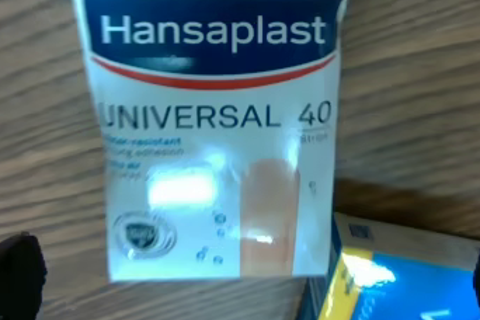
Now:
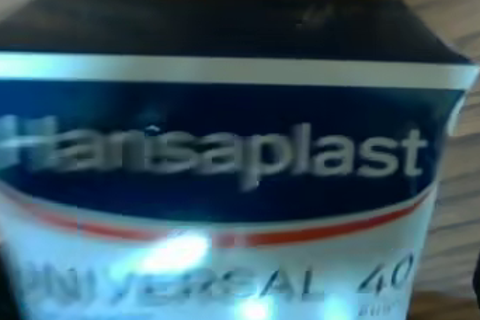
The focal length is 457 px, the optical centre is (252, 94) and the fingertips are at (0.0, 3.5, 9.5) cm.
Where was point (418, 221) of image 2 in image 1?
[329, 75]
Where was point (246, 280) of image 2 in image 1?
[232, 114]
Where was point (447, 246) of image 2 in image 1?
[377, 145]
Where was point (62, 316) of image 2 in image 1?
[127, 141]
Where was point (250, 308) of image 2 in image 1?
[236, 134]
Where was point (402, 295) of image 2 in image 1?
[328, 131]
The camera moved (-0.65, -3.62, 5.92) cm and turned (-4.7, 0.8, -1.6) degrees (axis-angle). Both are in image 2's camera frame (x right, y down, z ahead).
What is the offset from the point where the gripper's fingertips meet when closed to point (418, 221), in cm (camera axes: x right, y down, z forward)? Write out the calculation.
Same point in image 1: (329, 75)
Lens distortion: small
Corrected for the turn = (329, 75) rotated by (4.7, -0.8, 1.6) degrees = (324, 39)
Shift in y = 39 − 221 = -182 px
Pixels from centre = 39 − 94 = -55 px
Depth = (focal length × move down − pixels from centre × move ahead) ÷ shift = (457 × (-3.62) − (-55) × 5.92) ÷ (-182) = (-1654.34 − (-325.6)) ÷ (-182) = -1328.74 ÷ (-182) = 7.3 cm
Right of the camera = (x − centre x) × depth ÷ focal length = (418 − 252) × 7.3 ÷ 457 = 2.7 cm
Down from the camera = (y − centre y) × depth ÷ focal length = (221 − 94) × 7.3 ÷ 457 = 2.0 cm
Offset = (right, down, depth) − fingertips = (2.7, 2.0, 7.3) − (0.0, 3.5, 9.5) = (2.7, -1.5, -2.2) cm
Between the fingers? no
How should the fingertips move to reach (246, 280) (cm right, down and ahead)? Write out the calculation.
Same point in image 1: (232, 114)
Lens distortion: small
Corrected for the turn = (232, 114) rotated by (4.7, -0.8, 1.6) degrees = (226, 76)
Shift in y = 76 − 280 = -204 px
Pixels from centre = 76 − 94 = -18 px
Depth = (focal length × move down − pixels from centre × move ahead) ÷ shift = (457 × (-3.62) − (-18) × 5.92) ÷ (-204) = (-1654.34 − (-106.56)) ÷ (-204) = -1547.78 ÷ (-204) = 7.6 cm
Right of the camera = (x − centre x) × depth ÷ focal length = (246 − 252) × 7.6 ÷ 457 = -0.1 cm
Down from the camera = (y − centre y) × depth ÷ focal length = (280 − 94) × 7.6 ÷ 457 = 3.1 cm
Offset = (right, down, depth) − fingertips = (-0.1, 3.1, 7.6) − (0.0, 3.5, 9.5) = (-0.1, -0.4, -1.9) cm
Between the fingers? maybe
